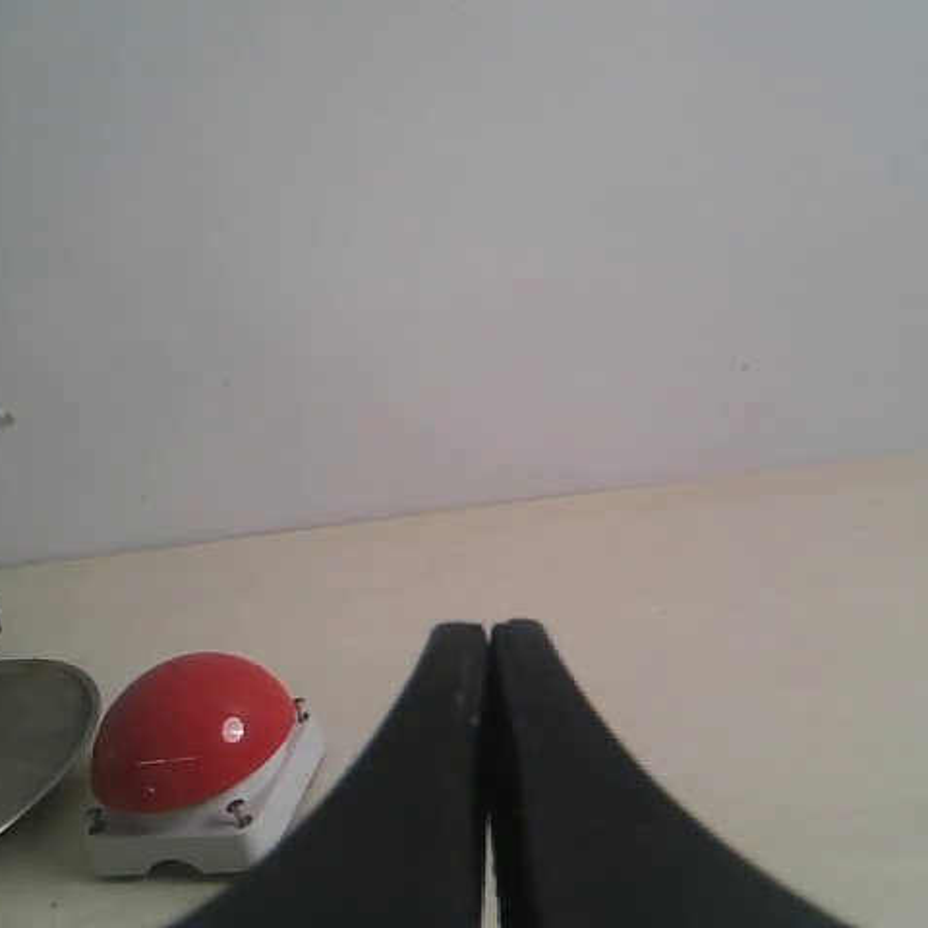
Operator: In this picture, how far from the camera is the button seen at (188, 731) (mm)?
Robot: Maybe 409 mm.
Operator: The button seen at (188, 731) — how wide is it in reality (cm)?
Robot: roughly 10.1 cm
